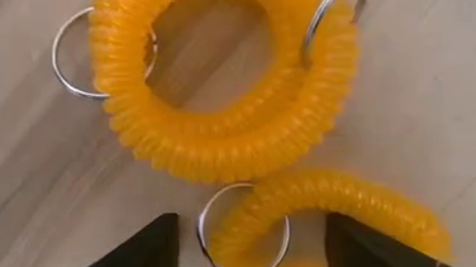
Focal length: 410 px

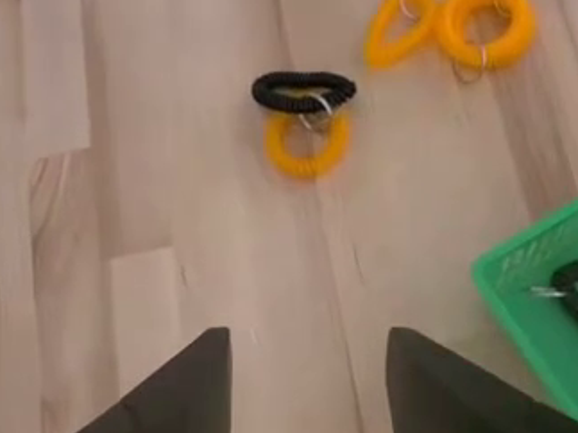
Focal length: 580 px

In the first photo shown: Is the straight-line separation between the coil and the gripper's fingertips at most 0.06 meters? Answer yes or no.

yes

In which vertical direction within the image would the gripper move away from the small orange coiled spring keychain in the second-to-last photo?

down

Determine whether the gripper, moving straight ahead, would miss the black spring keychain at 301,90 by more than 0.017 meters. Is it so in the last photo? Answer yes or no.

yes

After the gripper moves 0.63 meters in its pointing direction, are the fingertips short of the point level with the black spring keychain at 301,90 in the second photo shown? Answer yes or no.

no

